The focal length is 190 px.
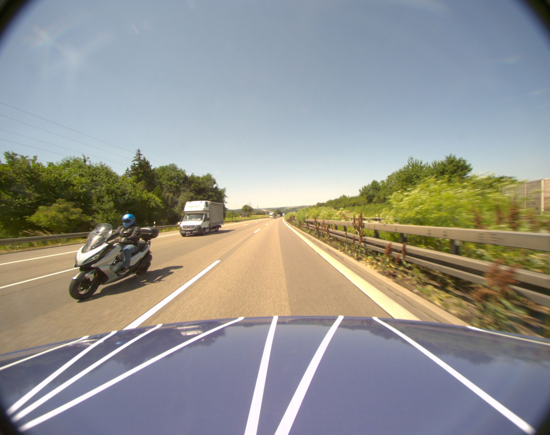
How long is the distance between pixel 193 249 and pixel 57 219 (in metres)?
14.7

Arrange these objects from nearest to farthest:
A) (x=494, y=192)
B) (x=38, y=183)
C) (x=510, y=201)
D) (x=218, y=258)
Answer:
(x=510, y=201)
(x=494, y=192)
(x=218, y=258)
(x=38, y=183)

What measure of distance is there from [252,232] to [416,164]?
148 feet

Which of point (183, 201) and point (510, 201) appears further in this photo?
point (183, 201)

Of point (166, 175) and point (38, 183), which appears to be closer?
point (38, 183)

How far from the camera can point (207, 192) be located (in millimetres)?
57373

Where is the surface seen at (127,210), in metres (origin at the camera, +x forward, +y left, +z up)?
(25.01, 19.21, 1.14)

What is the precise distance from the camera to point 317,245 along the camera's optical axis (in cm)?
996

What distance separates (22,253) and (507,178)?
169ft

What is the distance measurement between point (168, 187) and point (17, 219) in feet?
117

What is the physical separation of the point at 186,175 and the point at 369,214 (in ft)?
174

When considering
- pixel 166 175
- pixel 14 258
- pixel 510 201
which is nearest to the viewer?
pixel 510 201

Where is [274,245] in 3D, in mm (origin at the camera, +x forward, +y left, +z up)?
(11047, 116, -1452)

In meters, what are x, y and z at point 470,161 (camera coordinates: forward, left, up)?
(36.01, -36.30, 10.73)

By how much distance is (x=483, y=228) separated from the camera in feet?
11.1

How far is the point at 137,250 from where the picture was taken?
5028 mm

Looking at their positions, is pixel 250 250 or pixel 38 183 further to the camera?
pixel 38 183

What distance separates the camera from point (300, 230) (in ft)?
58.5

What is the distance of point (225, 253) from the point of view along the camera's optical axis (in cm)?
897

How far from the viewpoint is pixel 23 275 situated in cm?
626

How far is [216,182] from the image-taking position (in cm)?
6158

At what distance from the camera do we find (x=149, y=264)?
17.4ft

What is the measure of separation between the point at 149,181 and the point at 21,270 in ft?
161
